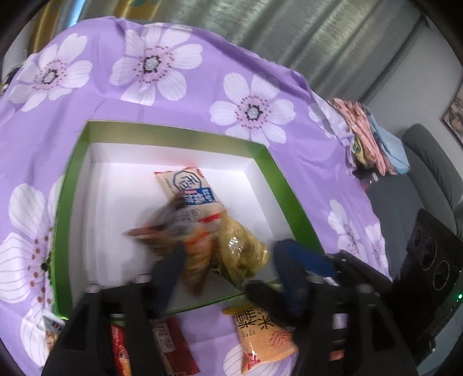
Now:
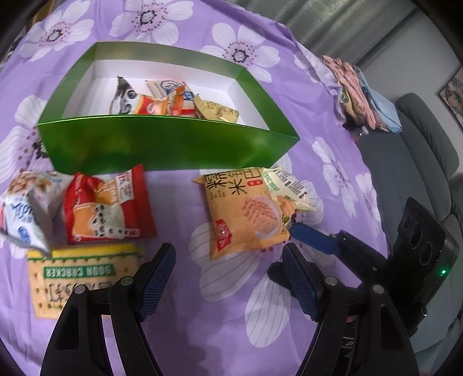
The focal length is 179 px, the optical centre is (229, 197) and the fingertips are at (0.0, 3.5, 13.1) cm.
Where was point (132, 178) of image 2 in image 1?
[170, 331]
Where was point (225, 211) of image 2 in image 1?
[255, 345]
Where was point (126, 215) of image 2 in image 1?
[171, 363]
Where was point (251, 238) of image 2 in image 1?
[274, 356]
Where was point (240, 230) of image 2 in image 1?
[267, 355]
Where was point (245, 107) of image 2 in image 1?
[264, 194]
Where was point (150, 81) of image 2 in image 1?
[160, 174]
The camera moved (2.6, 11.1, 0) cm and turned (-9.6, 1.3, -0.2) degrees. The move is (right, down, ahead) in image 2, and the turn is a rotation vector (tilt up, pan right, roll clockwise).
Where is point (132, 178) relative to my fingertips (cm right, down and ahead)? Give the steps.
In image 1: (170, 331)
Lens distortion: too large to triangulate
Depth by eye ≈ 13.3 cm
Right of the camera ≈ -8.1 cm
Down from the camera ≈ -1.7 cm
From the fingertips = (right, down, depth) − fingertips = (-8.1, -1.7, 13.3) − (0.0, 3.5, 13.1) = (-8.1, -5.2, 0.2) cm
Between the fingers? no
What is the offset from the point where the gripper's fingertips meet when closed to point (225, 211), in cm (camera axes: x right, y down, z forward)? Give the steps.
In image 1: (255, 345)
Lens distortion: too large to triangulate
Depth by eye ≈ 15.2 cm
Right of the camera = (x − centre x) × depth / focal length = (225 − 229) × 15.2 / 179 = -0.3 cm
Down from the camera = (y − centre y) × depth / focal length = (211 − 197) × 15.2 / 179 = 1.2 cm
From the fingertips = (right, down, depth) − fingertips = (-0.3, 1.2, 15.2) − (0.0, 3.5, 13.1) = (-0.3, -2.3, 2.1) cm
Between the fingers? no
